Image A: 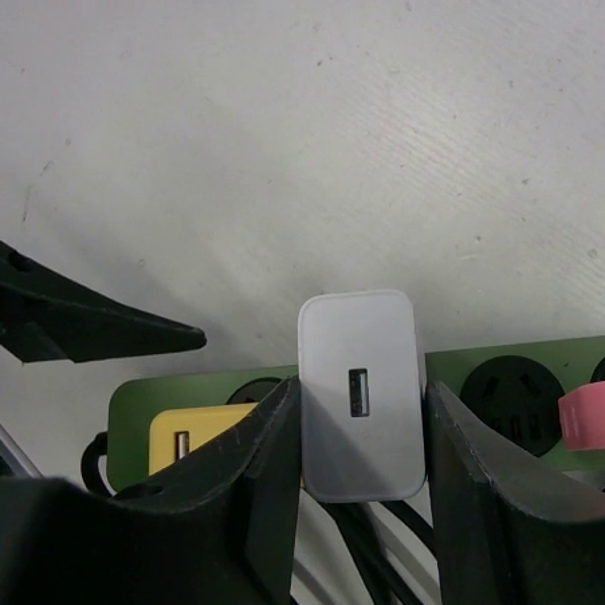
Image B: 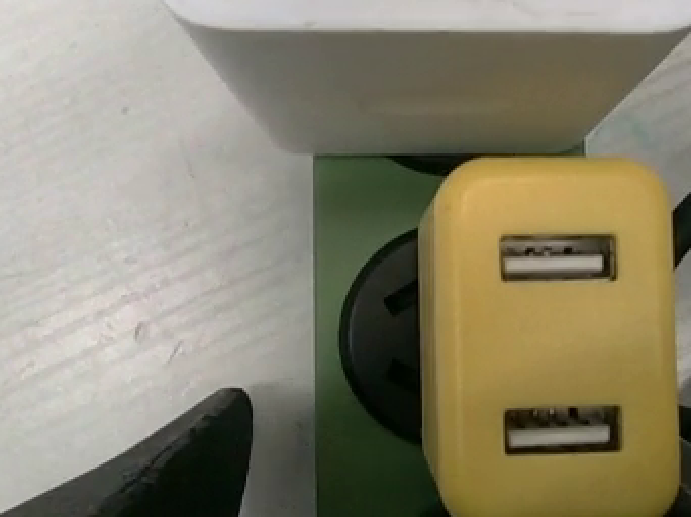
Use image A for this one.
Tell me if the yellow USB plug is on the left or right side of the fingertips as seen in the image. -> left
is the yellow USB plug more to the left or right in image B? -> right
